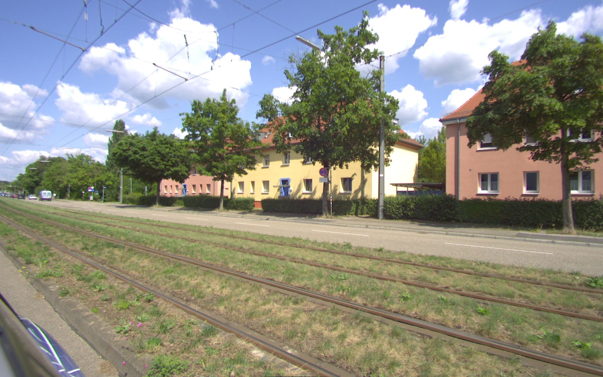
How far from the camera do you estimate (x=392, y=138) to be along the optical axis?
2145 cm

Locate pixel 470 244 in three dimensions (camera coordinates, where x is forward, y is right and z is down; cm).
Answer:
(1127, 626, 200)

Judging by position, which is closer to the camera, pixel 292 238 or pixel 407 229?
pixel 292 238

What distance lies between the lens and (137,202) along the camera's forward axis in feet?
163

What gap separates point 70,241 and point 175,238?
3141mm

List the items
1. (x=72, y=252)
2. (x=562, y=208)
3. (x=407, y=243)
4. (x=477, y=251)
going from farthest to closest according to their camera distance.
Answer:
(x=562, y=208)
(x=407, y=243)
(x=477, y=251)
(x=72, y=252)

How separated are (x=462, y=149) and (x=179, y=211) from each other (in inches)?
1209

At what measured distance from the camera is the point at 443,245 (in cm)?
1058

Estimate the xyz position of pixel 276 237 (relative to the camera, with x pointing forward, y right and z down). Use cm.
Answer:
(1215, -79, 189)

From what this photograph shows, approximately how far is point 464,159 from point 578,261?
14539 millimetres

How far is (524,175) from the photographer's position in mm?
19307

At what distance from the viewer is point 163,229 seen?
553 inches

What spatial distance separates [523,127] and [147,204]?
4658 cm

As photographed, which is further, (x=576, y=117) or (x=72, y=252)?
(x=576, y=117)

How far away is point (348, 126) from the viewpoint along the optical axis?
64.9 ft

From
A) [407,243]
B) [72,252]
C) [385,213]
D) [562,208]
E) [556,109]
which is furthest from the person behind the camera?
[385,213]

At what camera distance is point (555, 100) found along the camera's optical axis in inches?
484

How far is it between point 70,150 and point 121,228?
47.6 meters

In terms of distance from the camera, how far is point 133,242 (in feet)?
31.9

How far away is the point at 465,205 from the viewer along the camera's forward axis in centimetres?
1760

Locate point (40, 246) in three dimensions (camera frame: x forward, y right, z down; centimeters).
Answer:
(893, -730, 164)

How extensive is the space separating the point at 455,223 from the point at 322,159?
9.47 m

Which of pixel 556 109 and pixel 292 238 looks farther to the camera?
pixel 556 109
